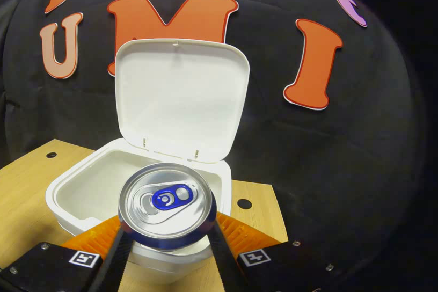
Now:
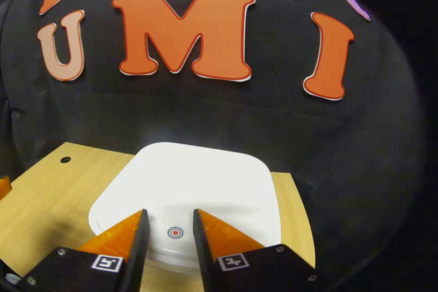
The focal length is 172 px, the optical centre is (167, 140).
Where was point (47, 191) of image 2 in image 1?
[29, 183]
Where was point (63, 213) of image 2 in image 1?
[44, 207]
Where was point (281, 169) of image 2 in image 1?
[262, 180]
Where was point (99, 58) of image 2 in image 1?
[91, 59]
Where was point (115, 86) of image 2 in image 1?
[102, 87]
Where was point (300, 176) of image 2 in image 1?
[281, 188]
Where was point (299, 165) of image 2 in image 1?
[280, 177]
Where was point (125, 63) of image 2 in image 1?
[113, 65]
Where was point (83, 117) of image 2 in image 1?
[72, 115]
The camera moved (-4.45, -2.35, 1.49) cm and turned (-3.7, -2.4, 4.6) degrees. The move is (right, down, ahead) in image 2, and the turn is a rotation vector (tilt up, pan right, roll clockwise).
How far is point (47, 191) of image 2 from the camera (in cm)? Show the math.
In image 1: (29, 183)
Lens distortion: too large to triangulate
Estimated depth: about 48.9 cm
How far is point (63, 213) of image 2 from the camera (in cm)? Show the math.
In image 1: (44, 207)
Lens distortion: too large to triangulate
Estimated depth: about 41.8 cm
